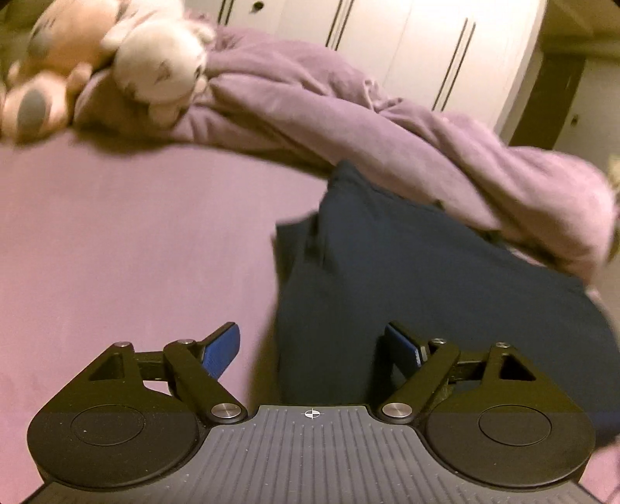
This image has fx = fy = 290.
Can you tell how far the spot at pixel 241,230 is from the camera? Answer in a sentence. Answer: The spot at pixel 241,230 has a depth from the camera of 310 mm.
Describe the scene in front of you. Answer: A dark navy piece of fabric lies on a bed with a pinkish-purple sheet, just beyond my gripper. Behind it is a bunched-up bedcover of a similar colour, with plush toys at the upper left. White cabinet doors stand in the background.
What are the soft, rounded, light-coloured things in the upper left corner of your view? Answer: They are plush stuffed toys.
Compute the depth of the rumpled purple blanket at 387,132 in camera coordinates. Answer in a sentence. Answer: The range from the camera to the rumpled purple blanket at 387,132 is 441 mm.
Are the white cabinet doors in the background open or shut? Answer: They look shut.
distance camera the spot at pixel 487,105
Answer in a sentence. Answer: From where the picture was taken, the spot at pixel 487,105 is about 1483 mm away.
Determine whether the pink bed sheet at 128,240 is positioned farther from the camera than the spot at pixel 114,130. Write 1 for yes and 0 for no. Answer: 0
